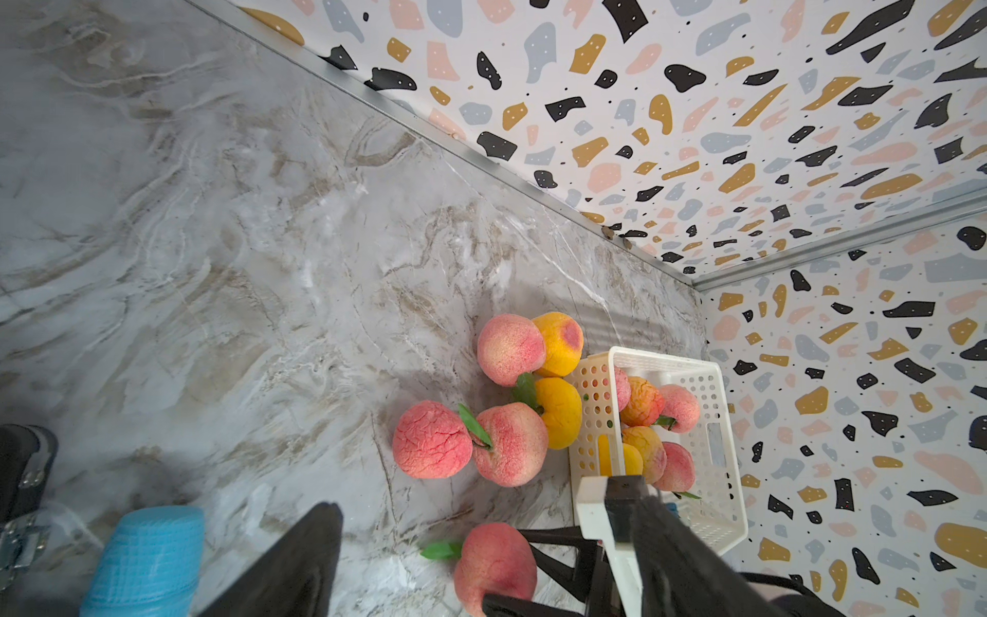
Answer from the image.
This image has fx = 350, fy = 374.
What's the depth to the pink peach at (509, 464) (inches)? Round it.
approx. 12 inches
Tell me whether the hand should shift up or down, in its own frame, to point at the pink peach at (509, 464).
down
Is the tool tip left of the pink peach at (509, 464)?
yep
